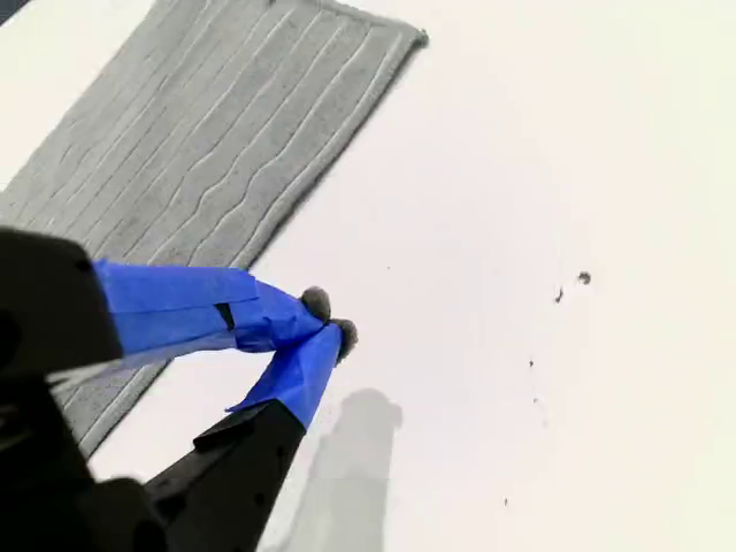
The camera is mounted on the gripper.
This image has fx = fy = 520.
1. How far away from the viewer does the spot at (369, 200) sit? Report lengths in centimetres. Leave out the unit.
21.4
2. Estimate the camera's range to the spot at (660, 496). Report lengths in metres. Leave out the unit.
0.123
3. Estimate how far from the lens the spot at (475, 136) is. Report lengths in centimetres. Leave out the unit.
20.1
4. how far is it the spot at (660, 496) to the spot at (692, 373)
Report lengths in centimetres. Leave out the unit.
3.1
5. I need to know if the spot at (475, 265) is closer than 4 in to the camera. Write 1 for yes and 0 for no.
0
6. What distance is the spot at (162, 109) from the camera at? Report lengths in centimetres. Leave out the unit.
32.2
